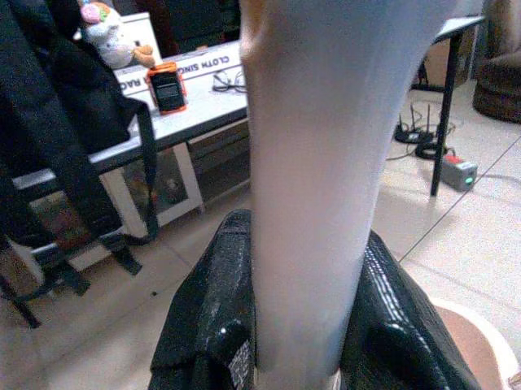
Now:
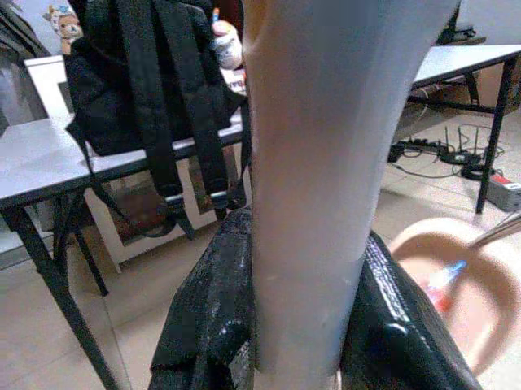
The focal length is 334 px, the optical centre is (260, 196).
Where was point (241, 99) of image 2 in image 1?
[136, 105]
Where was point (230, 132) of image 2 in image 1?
[128, 147]
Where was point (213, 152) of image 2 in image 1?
[89, 183]
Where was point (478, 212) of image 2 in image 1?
[432, 194]
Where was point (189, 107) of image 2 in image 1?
[38, 130]
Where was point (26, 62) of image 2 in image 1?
out of view
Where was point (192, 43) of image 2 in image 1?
[24, 40]
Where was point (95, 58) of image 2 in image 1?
out of view
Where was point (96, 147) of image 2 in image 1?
out of view
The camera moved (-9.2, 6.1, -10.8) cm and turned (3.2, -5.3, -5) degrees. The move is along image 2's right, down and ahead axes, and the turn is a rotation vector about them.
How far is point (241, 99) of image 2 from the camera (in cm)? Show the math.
Same point in image 1: (136, 105)
Lens distortion: small
With the camera's turn undone = (136, 105) rotated by (-3.2, 5.3, 5) degrees = (179, 118)
Disparity in x = 179 − 241 = -62 px
Pixels from centre = 179 − 260 = -81 px
Depth = (focal length × move right − pixels from centre × move ahead) ÷ disparity = (334 × (-9.2) − (-81) × (-10.8)) ÷ (-62) = (-3072.8 − 874.8) ÷ (-62) = -3947.6 ÷ (-62) = 63.7 cm
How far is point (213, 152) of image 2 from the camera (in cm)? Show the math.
Same point in image 1: (89, 183)
Lens distortion: small
With the camera's turn undone = (89, 183) rotated by (-3.2, 5.3, 5) degrees = (127, 189)
Disparity in x = 127 − 213 = -86 px
Pixels from centre = 127 − 260 = -133 px
Depth = (focal length × move right − pixels from centre × move ahead) ÷ disparity = (334 × (-9.2) − (-133) × (-10.8)) ÷ (-86) = (-3072.8 − 1436.4) ÷ (-86) = -4509.2 ÷ (-86) = 52.4 cm
